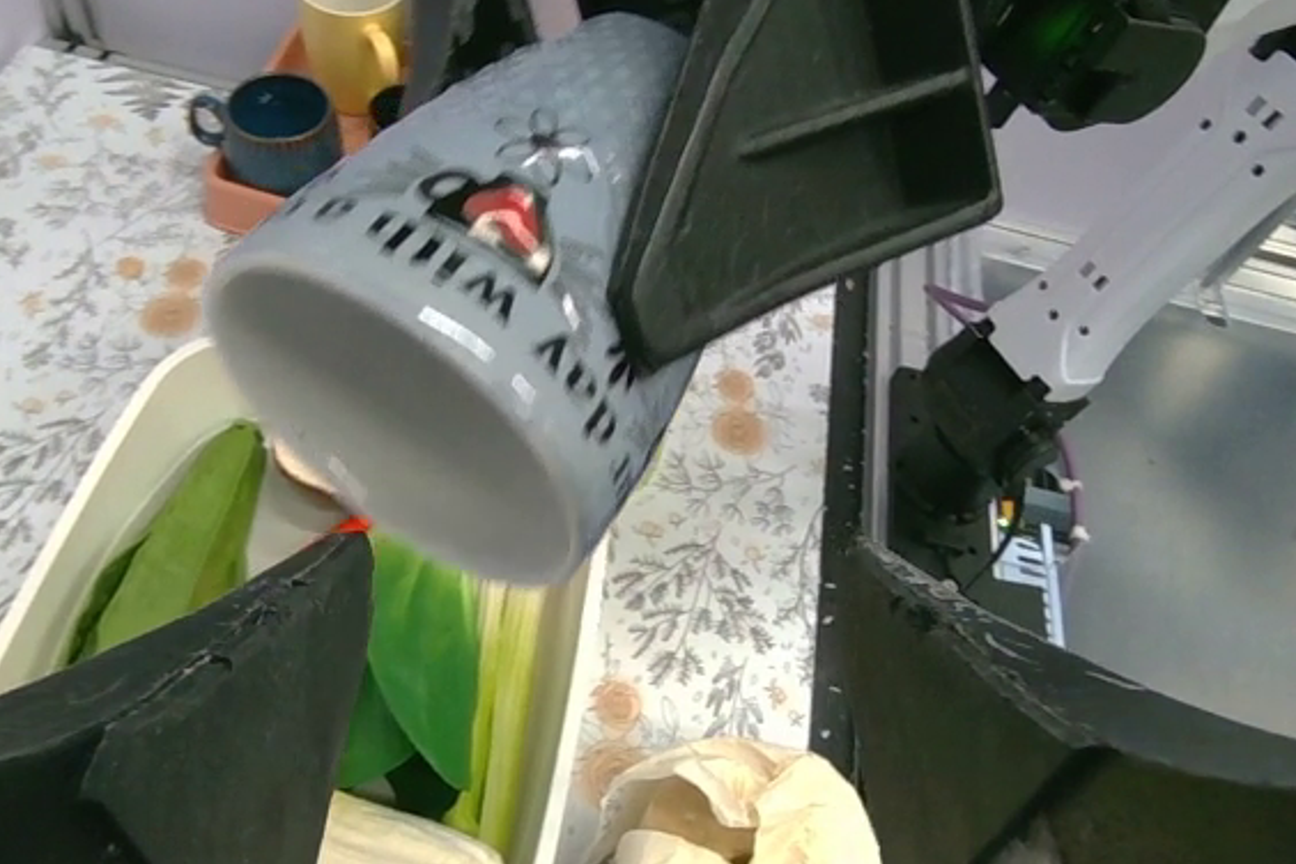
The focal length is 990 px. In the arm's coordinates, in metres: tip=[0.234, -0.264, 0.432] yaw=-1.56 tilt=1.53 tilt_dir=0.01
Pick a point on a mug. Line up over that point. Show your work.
Mug: pixel (414, 332)
Spot straight below the gripper: (596, 557)
Gap right in the image ≈ -0.028 m
Gap up in the image ≈ 0.007 m
Image right, in the arm's axes = (cos(yaw), sin(yaw)) = (cos(-1.56), sin(-1.56)) = (0.011, -1.000)
Image up, in the arm's axes = (-sin(yaw), cos(yaw)) = (1.000, 0.011)
Move = gap right · image right + gap up · image up = -0.028 · (0.011, -1.000) + 0.007 · (1.000, 0.011) = (0.007, 0.028) m
New position = tip + move = (0.234, -0.264) + (0.007, 0.028) = (0.241, -0.236) m
Length of the move = √(0.007² + 0.028²) = 0.029 m
Already lined up (within 0.02 m)? 0.029 ≥ 0.02, so no
